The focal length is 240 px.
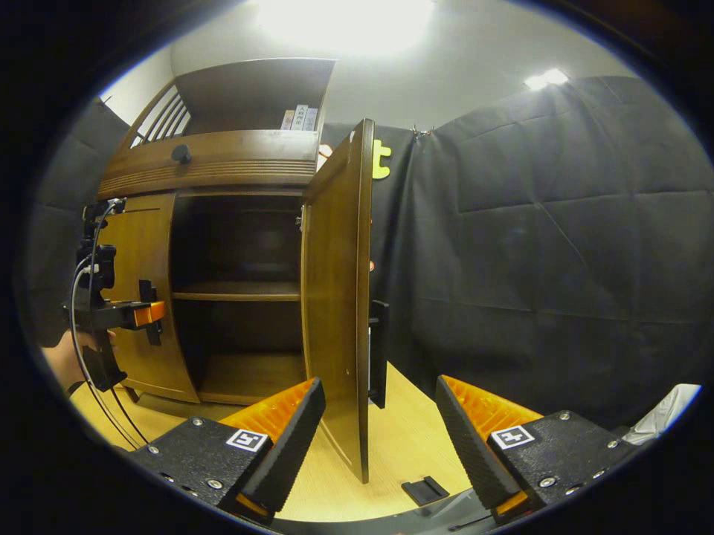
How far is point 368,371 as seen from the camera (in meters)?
0.18

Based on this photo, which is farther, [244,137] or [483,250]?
[483,250]

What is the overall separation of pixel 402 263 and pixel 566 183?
0.81 m

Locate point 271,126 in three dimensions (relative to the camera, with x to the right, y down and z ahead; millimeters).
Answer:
(-321, -570, 676)

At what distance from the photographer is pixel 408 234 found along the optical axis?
1.07 metres

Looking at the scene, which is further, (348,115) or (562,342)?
(348,115)

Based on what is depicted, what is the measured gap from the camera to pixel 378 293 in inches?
45.75

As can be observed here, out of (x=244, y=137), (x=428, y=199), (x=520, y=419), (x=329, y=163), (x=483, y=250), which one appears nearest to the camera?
(x=520, y=419)

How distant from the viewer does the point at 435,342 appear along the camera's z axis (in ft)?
2.63

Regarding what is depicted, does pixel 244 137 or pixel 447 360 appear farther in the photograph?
pixel 447 360

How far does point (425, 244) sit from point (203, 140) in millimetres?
875

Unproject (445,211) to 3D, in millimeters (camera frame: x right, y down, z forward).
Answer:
(351, -257, 879)

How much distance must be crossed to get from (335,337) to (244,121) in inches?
35.90

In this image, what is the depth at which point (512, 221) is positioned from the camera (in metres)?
0.62

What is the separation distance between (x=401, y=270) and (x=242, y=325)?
0.74 meters

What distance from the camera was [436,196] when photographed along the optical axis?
93.7 cm

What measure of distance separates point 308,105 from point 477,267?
2.883 feet

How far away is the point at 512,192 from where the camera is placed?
0.63m

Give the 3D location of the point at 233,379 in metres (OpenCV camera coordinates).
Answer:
(-0.341, 0.336, 0.518)

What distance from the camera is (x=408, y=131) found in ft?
3.93

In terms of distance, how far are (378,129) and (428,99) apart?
55.9 centimetres

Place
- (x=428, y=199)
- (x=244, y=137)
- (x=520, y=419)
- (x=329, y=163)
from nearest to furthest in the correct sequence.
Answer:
(x=520, y=419) < (x=329, y=163) < (x=244, y=137) < (x=428, y=199)

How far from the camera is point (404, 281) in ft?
3.47
